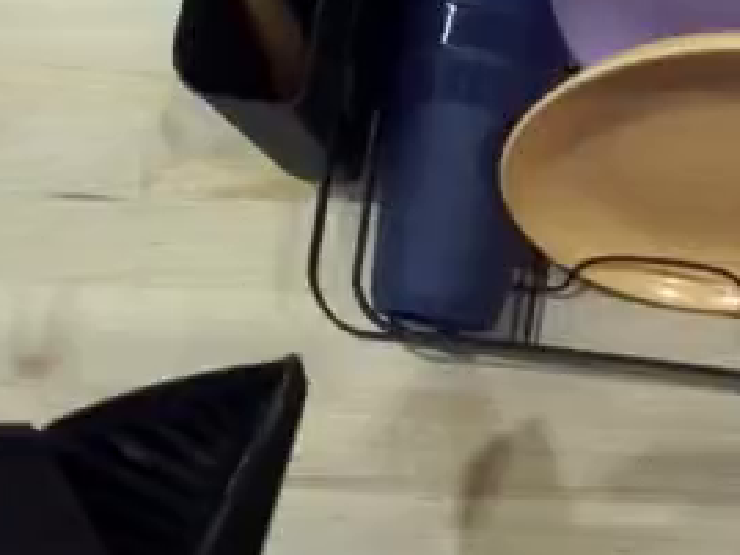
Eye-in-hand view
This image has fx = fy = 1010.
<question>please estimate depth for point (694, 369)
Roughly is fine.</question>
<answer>17 in</answer>
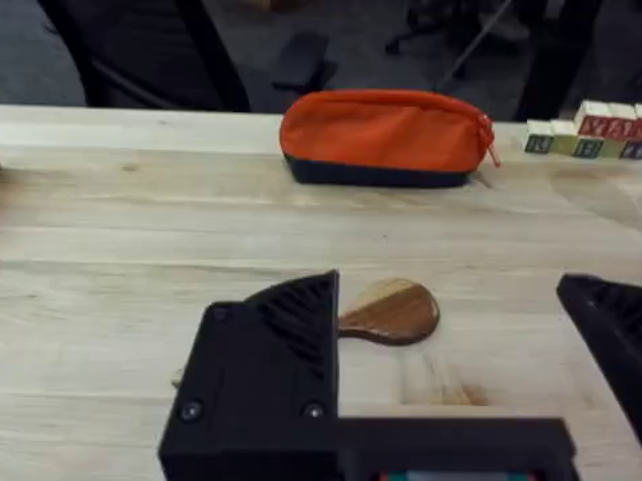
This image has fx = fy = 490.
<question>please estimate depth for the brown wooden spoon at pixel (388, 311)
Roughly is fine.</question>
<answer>17 in</answer>
